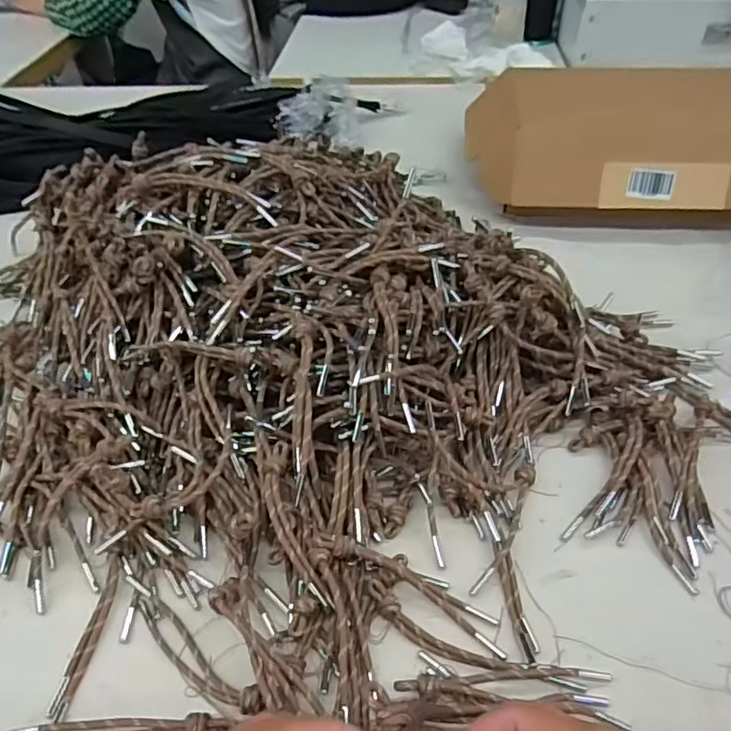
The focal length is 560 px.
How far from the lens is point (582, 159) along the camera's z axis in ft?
2.280

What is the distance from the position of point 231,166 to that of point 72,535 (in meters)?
0.373

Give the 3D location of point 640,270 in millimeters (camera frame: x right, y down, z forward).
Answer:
(320, -102, 667)

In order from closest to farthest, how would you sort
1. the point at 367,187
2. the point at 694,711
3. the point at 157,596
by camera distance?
the point at 694,711, the point at 157,596, the point at 367,187

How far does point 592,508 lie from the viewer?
421 millimetres

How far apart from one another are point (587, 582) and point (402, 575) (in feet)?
0.448

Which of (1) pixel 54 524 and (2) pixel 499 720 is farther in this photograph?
(1) pixel 54 524

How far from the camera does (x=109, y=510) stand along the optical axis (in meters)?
0.415

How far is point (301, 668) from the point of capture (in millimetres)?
334

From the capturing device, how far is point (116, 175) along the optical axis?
643 millimetres

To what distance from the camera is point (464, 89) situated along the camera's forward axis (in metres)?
1.055

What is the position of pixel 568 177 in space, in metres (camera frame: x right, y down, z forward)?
(0.240, -0.212, 0.697)

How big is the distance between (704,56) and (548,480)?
102.4 cm

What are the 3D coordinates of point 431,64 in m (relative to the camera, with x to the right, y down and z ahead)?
(0.126, -0.546, 1.153)

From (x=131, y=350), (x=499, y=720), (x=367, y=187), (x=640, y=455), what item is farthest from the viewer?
(x=367, y=187)

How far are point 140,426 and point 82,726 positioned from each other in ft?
0.742

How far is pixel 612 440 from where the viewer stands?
1.522 ft

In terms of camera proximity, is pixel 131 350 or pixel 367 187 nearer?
pixel 131 350

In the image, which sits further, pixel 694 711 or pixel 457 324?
pixel 457 324

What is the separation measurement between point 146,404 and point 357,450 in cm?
20.0

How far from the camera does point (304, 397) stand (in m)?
0.422

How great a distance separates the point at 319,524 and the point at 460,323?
0.224 m

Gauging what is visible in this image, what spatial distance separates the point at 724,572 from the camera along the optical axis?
382mm
